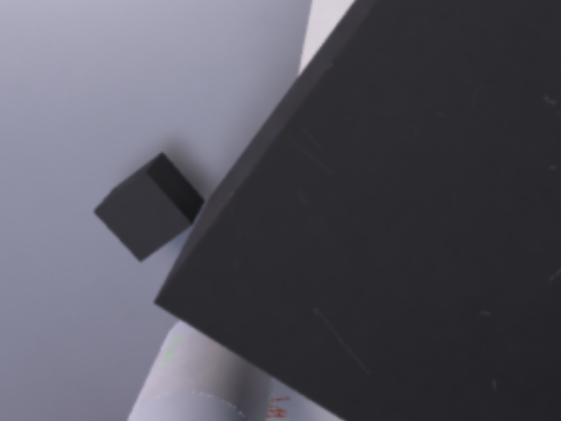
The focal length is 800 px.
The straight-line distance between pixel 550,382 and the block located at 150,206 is five inches.
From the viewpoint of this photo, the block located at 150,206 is ten inches away.
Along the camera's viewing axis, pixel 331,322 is eight inches out.
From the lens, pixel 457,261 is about eight inches away.
